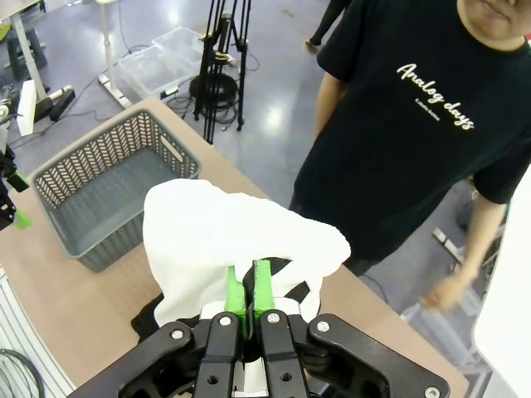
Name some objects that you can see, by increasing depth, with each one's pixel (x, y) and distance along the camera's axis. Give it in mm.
1. black cloth: [426, 107], 387 mm
2. gray plastic basket: [93, 196], 614 mm
3. black tripod: [221, 27], 1285 mm
4. clear plastic container: [450, 332], 1406 mm
5. clear plastic container: [151, 71], 2021 mm
6. clear plastic container: [182, 44], 2150 mm

